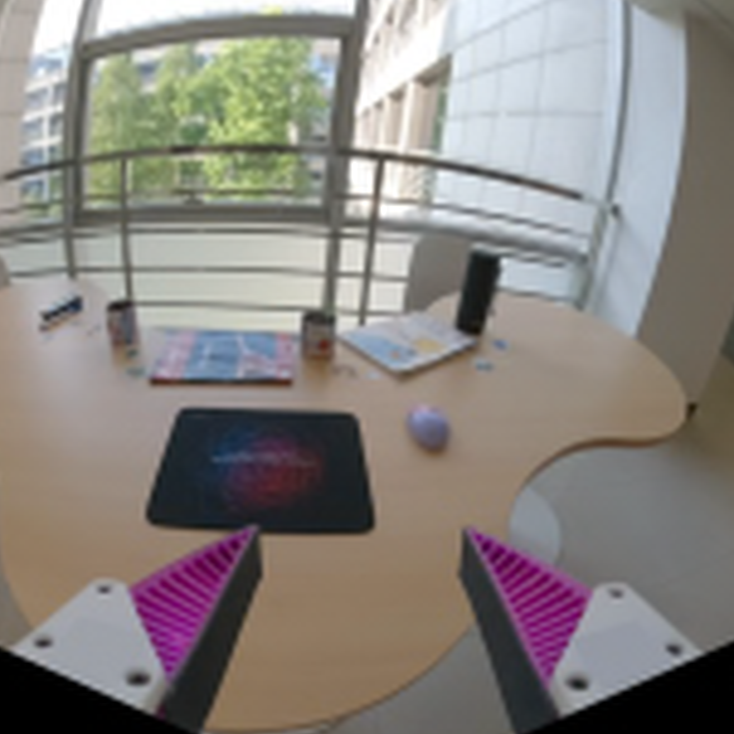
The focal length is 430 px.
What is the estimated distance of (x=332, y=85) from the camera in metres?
1.75

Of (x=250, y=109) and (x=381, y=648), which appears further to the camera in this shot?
(x=250, y=109)

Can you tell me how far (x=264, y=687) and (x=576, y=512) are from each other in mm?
1663

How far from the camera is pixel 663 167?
1619mm

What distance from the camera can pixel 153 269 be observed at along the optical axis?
1997 millimetres

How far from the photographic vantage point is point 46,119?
1577 millimetres

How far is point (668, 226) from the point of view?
166.2 cm

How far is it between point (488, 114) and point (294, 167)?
169.8cm

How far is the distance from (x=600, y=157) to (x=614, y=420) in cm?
207.9

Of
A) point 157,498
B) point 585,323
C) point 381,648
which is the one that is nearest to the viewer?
point 381,648

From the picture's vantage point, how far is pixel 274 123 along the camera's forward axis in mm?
1817

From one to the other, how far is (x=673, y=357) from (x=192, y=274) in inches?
109.74

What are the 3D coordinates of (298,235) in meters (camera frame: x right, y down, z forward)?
(-0.344, -0.671, 2.083)

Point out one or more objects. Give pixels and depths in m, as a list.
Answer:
- dark mouse mat (260, 469): 0.572 m
- small pale mouse (430, 430): 0.666 m
- dark speaker (478, 289): 1.020 m
- curved wooden table (60, 469): 0.494 m
- white laptop (415, 337): 0.983 m

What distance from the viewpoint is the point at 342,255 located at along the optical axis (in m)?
2.14

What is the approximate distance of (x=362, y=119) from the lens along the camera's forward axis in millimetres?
2012

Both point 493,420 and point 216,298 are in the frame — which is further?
point 216,298

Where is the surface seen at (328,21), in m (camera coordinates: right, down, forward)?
(-0.182, -1.707, 1.561)
